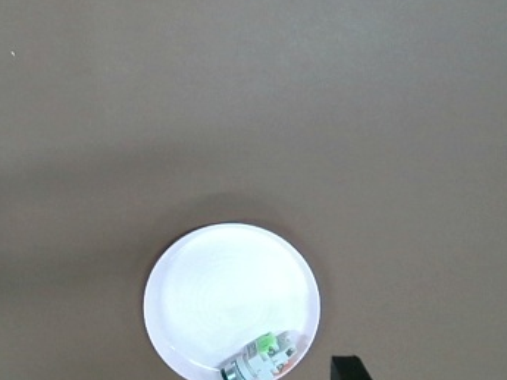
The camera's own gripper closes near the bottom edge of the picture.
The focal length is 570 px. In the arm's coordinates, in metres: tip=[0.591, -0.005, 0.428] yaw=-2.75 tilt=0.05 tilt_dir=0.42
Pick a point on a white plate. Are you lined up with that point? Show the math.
White plate: at (231, 283)
Going straight down, the gripper lands at: (208, 170)
Gap right in the picture ≈ 0.023 m
Gap up in the picture ≈ -0.121 m
Picture right, in the arm's axes = (cos(yaw), sin(yaw)) = (cos(-2.75), sin(-2.75)) = (-0.924, -0.382)
Picture up, in the arm's axes = (-sin(yaw), cos(yaw)) = (0.382, -0.924)
Move = gap right × picture right + gap up × picture up = 0.023 × (-0.924, -0.382) + (-0.121) × (0.382, -0.924) = (-0.067, 0.103) m
Goal = tip + move = (0.591, -0.005) + (-0.067, 0.103) = (0.524, 0.098) m
Length of the move = √((-0.067)² + 0.103²) = 0.123 m
Lined up (within 0.02 m)? 0.123 ≥ 0.02, so no
